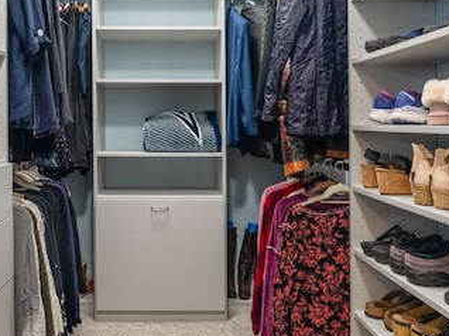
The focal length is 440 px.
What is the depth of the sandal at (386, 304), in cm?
154.5
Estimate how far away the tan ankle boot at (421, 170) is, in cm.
126.2
